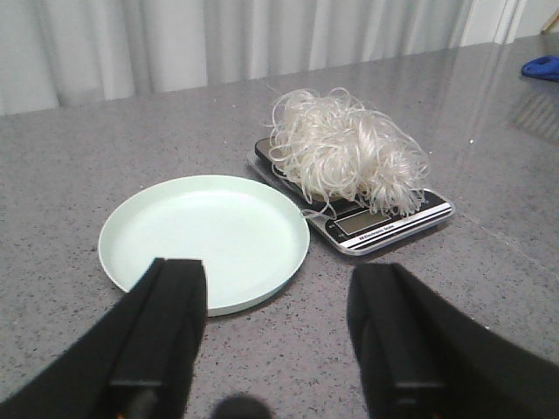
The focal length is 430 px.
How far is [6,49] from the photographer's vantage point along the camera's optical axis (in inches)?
22.26

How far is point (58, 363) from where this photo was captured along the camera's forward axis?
0.07m

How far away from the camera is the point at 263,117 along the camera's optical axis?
0.65m

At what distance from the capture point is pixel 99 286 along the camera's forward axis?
353 millimetres

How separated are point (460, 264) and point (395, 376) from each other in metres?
0.35

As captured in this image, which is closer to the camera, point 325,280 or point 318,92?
point 325,280

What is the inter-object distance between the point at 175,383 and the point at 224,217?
0.35 m

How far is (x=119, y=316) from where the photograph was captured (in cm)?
8.6

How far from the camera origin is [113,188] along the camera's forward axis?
0.47 m

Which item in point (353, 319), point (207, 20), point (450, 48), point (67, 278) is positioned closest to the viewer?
point (353, 319)

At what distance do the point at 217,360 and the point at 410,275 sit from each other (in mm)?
235

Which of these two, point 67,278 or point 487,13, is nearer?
point 67,278

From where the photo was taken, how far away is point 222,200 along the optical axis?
0.45m

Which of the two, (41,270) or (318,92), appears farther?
(318,92)

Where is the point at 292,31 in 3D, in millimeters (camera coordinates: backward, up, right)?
(-799, 294, 22)

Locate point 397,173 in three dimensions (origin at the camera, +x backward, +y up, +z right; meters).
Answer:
(-0.396, 0.016, 0.108)

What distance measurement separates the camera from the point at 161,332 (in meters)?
0.08

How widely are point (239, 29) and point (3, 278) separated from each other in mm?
554

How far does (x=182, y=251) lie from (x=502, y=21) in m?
1.05

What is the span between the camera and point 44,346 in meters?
0.30

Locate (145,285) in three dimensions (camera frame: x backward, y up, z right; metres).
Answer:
(-0.097, -0.021, -0.030)

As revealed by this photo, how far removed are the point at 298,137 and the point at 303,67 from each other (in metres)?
0.46

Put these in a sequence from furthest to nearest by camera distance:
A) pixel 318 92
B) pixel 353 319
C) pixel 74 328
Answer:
pixel 318 92, pixel 74 328, pixel 353 319
